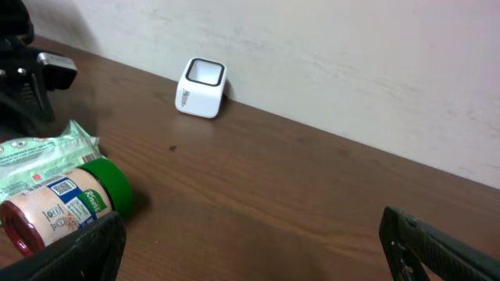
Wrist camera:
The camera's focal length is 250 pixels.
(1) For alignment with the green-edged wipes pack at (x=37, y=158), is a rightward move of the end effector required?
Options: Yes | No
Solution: No
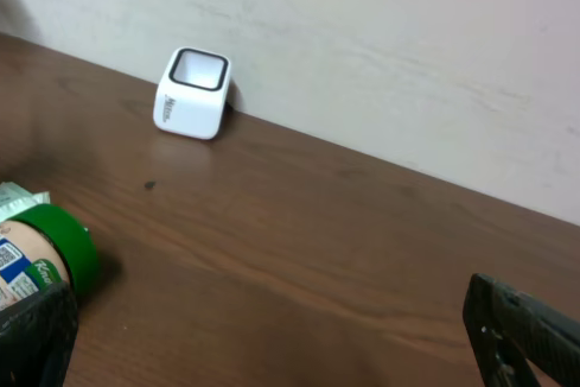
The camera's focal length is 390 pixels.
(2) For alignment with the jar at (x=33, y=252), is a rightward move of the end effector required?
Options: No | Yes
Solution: No
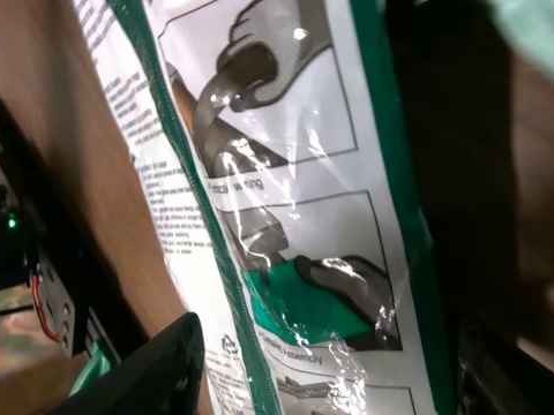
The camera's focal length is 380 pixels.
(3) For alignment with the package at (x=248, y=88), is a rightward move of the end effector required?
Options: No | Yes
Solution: No
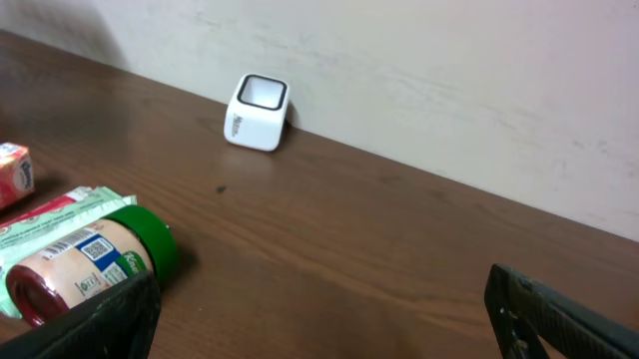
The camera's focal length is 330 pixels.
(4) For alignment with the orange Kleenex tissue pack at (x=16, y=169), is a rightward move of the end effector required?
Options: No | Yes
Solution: No
